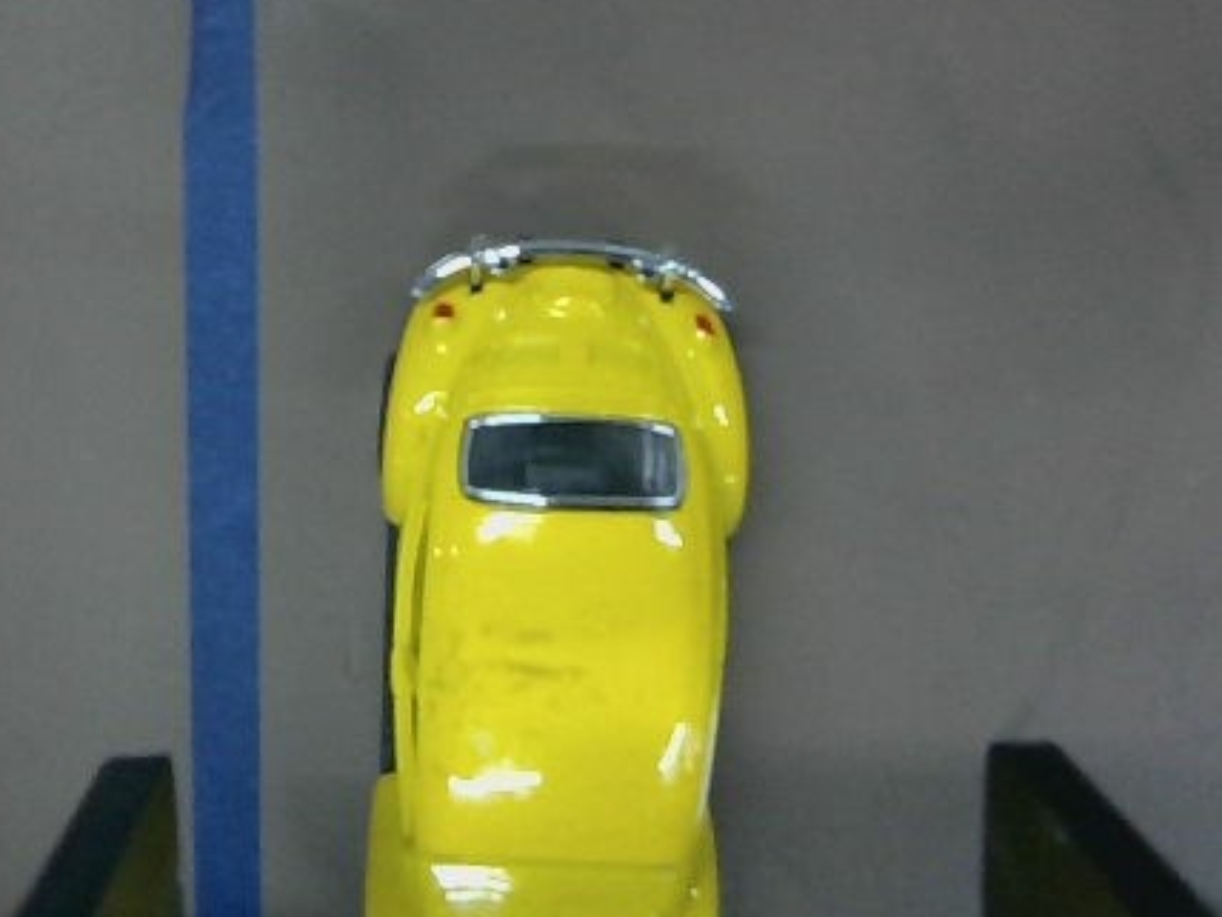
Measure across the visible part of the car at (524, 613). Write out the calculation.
True span ≈ 4.3 cm
Edge pixels: (389, 609), (726, 620)
Span in the image = sqrt((726 - 389)^2 + (620 - 609)^2) = 337 px
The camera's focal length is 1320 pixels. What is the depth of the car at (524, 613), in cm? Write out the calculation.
Depth = focal length * true span / span in the image = 1320 * 4.3 / 337 = 16.8 cm
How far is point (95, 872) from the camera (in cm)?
11.9
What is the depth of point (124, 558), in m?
0.192
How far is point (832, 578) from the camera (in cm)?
19.0
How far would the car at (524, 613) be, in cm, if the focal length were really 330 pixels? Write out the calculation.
Depth = focal length * true span / span in the image = 330 * 4.3 / 337 = 4.2 cm
